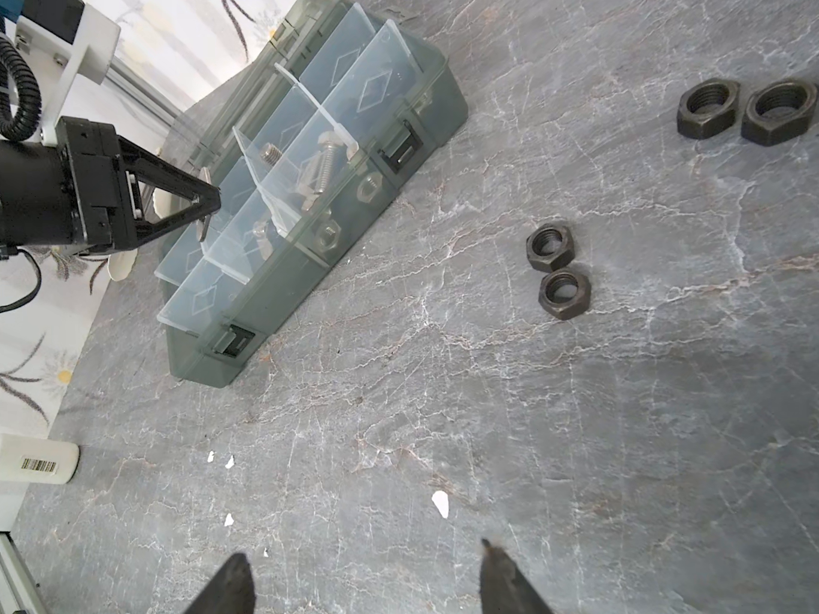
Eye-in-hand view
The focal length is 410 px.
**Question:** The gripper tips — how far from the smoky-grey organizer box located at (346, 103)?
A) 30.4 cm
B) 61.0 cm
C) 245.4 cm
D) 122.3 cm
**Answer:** A) 30.4 cm

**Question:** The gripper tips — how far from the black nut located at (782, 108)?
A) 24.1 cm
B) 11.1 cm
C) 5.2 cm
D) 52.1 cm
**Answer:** A) 24.1 cm

